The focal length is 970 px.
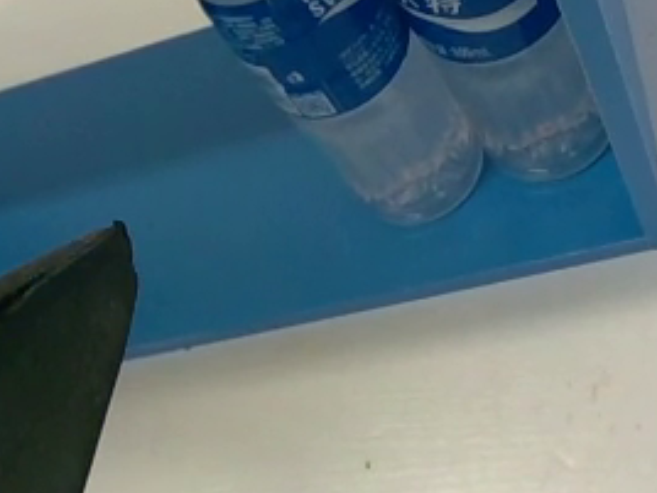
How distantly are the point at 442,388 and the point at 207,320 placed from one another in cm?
12.7

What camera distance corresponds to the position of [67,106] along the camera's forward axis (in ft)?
1.990

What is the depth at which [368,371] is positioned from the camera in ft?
1.455

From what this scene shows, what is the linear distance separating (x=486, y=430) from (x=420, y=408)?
0.032m

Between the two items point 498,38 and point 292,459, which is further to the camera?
point 292,459

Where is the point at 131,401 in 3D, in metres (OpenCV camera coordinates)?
(-0.094, 0.074, 0.494)

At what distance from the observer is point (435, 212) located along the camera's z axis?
1.456 feet

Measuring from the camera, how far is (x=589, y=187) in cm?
42.2

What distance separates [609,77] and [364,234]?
0.605 ft

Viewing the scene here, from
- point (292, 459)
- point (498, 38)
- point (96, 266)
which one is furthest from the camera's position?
point (292, 459)

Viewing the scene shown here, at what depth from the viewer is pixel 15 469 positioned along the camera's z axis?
11.9 centimetres

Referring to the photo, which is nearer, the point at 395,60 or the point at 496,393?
the point at 395,60

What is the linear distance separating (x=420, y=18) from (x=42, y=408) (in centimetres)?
25.2

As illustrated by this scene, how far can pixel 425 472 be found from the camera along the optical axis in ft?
1.348

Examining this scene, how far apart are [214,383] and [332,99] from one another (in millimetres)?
172

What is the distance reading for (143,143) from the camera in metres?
0.561

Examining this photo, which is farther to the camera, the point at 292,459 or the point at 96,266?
the point at 292,459

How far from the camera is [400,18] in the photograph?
361 millimetres

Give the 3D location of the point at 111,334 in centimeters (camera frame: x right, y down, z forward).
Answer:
(-3.1, 1.2, 14.7)

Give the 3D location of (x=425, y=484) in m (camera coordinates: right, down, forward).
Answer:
(0.041, 0.097, 0.409)

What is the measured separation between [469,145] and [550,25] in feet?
0.300

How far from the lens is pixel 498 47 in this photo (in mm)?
348

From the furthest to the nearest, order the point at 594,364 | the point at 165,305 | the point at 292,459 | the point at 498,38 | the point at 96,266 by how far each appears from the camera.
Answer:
the point at 165,305 → the point at 292,459 → the point at 594,364 → the point at 498,38 → the point at 96,266
